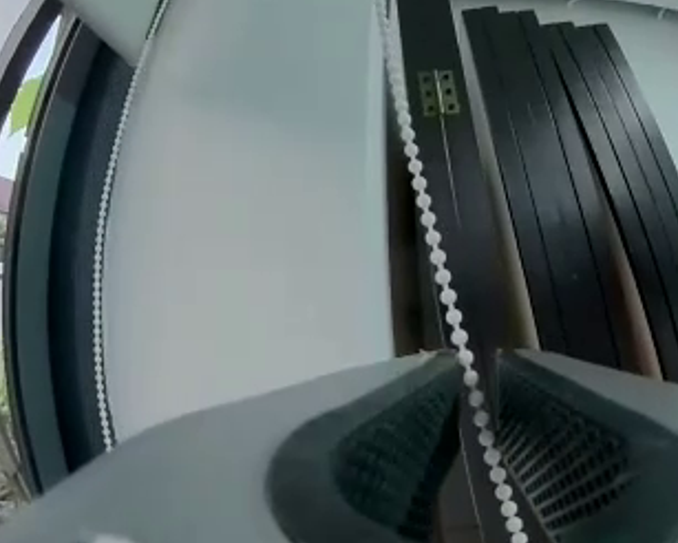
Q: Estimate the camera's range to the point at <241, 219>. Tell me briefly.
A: Its depth is about 274 mm.
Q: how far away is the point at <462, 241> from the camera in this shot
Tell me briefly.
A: 265 mm or so.
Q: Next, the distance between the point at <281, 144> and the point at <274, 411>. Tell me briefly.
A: Somewhere around 225 mm.
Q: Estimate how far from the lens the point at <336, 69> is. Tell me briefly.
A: Its depth is about 250 mm.
